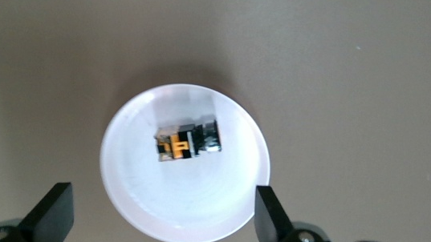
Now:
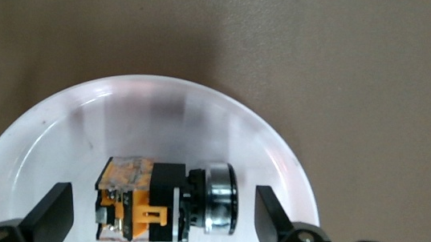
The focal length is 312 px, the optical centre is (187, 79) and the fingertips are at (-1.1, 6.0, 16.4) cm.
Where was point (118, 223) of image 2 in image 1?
[167, 152]
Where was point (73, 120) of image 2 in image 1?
[138, 113]
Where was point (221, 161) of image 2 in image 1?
[210, 119]
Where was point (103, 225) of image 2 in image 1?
[161, 154]
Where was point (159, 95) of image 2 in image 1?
[176, 94]
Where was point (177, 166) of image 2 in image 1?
[190, 124]
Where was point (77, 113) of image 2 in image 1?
[140, 110]
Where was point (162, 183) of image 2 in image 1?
[183, 131]
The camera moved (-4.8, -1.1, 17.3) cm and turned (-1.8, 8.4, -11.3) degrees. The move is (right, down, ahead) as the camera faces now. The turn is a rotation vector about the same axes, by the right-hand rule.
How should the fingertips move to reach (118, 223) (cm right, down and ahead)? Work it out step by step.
Same point in image 1: (167, 152)
Lens distortion: small
Corrected for the turn = (167, 152) rotated by (1.8, -8.4, 11.3) degrees = (108, 133)
Parallax in y = 133 - 223 = -90 px
Pixels from centre = 133 - 79 = 54 px
Depth = (focal length * move down - pixels from centre * move ahead) / parallax = (312 * (-1.1) - 54 * 17.3) / (-90) = (-343.2 - 934.2) / (-90) = -1277.4 / (-90) = 14.2 cm
Right of the camera = (x - centre x) * depth / focal length = (118 - 187) * 14.2 / 312 = -3.1 cm
Down from the camera = (y - centre y) * depth / focal length = (223 - 79) * 14.2 / 312 = 6.6 cm
From the fingertips = (right, down, depth) - fingertips = (-3.1, 6.6, 14.2) - (-1.1, 6.0, 16.4) = (-2.0, 0.6, -2.2) cm
If I closed now, would that point be between the fingertips? maybe
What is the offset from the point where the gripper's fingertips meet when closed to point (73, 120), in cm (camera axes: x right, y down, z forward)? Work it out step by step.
Same point in image 1: (138, 113)
Lens distortion: small
Corrected for the turn = (138, 113) rotated by (1.8, -8.4, 11.3) degrees = (85, 89)
Parallax in y = 89 - 120 = -31 px
Pixels from centre = 89 - 79 = 10 px
Depth = (focal length * move down - pixels from centre * move ahead) / parallax = (312 * (-1.1) - 10 * 17.3) / (-31) = (-343.2 - 173) / (-31) = -516.2 / (-31) = 16.7 cm
Right of the camera = (x - centre x) * depth / focal length = (73 - 187) * 16.7 / 312 = -6.1 cm
Down from the camera = (y - centre y) * depth / focal length = (120 - 79) * 16.7 / 312 = 2.2 cm
From the fingertips = (right, down, depth) - fingertips = (-6.1, 2.2, 16.7) - (-1.1, 6.0, 16.4) = (-5.0, -3.8, 0.3) cm
If I closed now, would that point be between the fingertips? no
